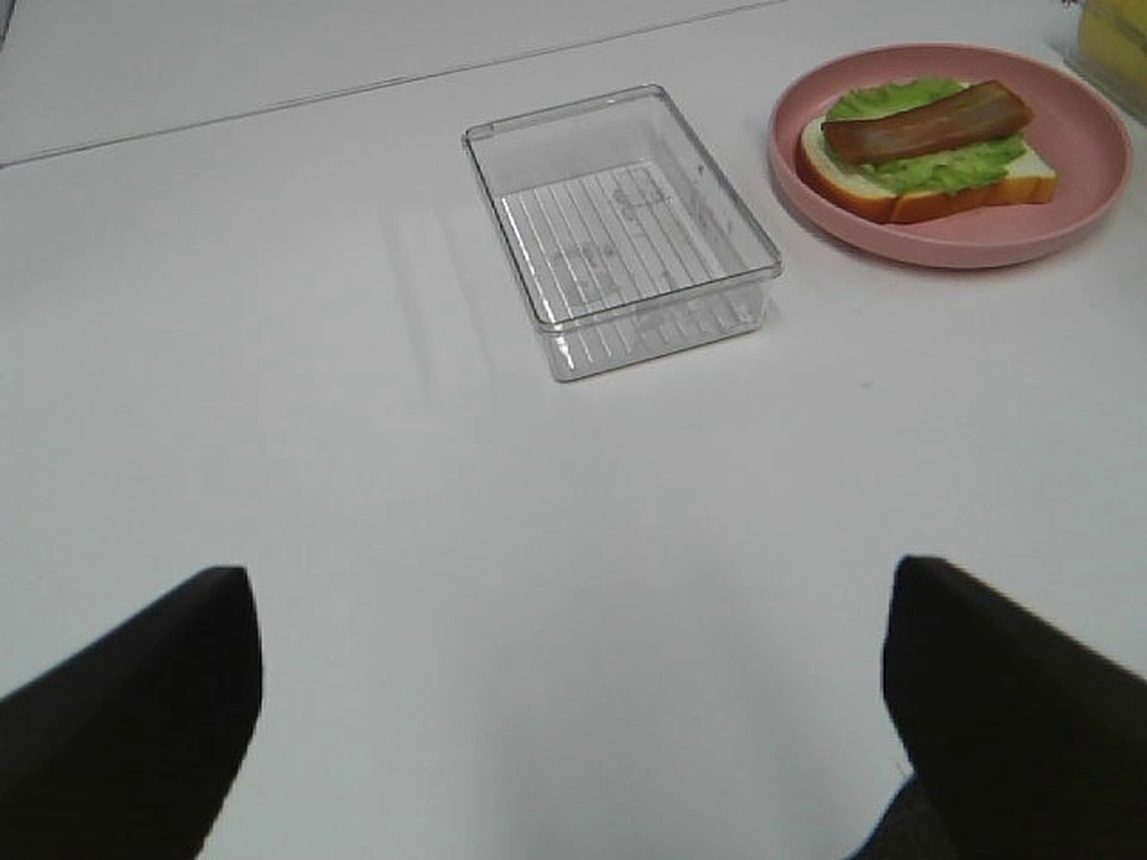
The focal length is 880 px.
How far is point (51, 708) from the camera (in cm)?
8.2
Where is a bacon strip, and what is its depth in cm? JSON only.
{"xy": [986, 111], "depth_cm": 54.5}
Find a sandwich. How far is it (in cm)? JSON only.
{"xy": [925, 147], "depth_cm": 53.6}
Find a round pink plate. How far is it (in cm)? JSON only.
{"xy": [1078, 133], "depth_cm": 55.9}
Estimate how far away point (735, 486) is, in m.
0.424
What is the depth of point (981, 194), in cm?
52.7
